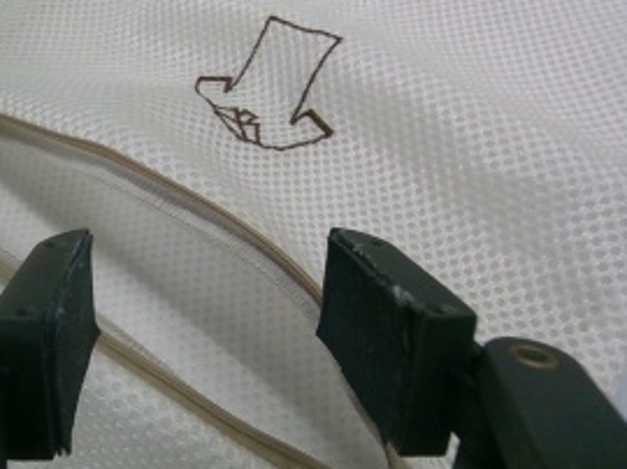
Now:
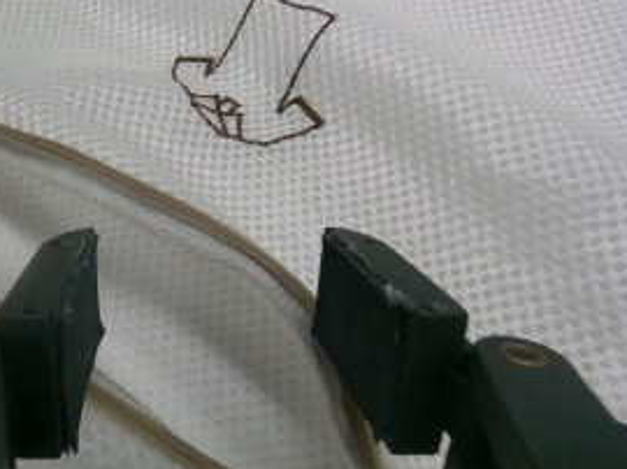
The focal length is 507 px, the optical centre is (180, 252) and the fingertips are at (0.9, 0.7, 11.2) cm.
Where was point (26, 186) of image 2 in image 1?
[69, 183]
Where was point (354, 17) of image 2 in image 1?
[358, 39]
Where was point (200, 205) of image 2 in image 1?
[220, 201]
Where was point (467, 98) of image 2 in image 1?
[461, 108]
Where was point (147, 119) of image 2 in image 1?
[176, 126]
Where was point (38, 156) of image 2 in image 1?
[80, 156]
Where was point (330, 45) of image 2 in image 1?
[337, 63]
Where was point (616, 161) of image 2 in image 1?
[595, 161]
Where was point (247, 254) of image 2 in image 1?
[261, 249]
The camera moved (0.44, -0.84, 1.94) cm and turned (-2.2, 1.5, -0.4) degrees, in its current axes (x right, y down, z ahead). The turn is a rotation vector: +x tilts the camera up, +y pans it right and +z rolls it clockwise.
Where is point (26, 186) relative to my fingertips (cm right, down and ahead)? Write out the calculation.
In image 1: (69, 183)
Lens distortion: small
Without the rotation = (69, 183) rotated by (2.2, -1.5, 0.4) degrees = (55, 162)
Parallax in x = 55 − 26 = 29 px
Pixels from centre = 55 − 180 = -125 px
Depth = (focal length × move right − pixels from centre × move ahead) / parallax = (507 × 0.44 − (-125) × 1.94) / 29 = (223.08 − (-242.5)) / 29 = 465.58 / 29 = 16.1 cm
Right of the camera = (x − centre x) × depth / focal length = (26 − 180) × 16.1 / 507 = -4.9 cm
Down from the camera = (y − centre y) × depth / focal length = (186 − 252) × 16.1 / 507 = -2.1 cm
Offset = (right, down, depth) − fingertips = (-4.9, -2.1, 16.1) − (0.9, 0.7, 11.2) = (-5.8, -2.8, 4.9) cm
Would closing now pinch that exact spot? no
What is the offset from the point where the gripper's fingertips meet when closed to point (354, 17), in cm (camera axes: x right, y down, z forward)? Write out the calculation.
In image 1: (358, 39)
Lens distortion: small
Without the rotation = (358, 39) rotated by (2.2, -1.5, 0.4) degrees = (348, 19)
Parallax in x = 348 − 354 = -6 px, too small to triangulate
Depth ≈ 17.8 cm
Right of the camera = (x − centre x) × depth / focal length = (354 − 180) × 17.8 / 507 = 6.1 cm
Down from the camera = (y − centre y) × depth / focal length = (17 − 252) × 17.8 / 507 = -8.3 cm
Offset = (right, down, depth) − fingertips = (6.1, -8.3, 17.8) − (0.9, 0.7, 11.2) = (5.2, -9.0, 6.6) cm
Would closing now pinch that exact spot? no
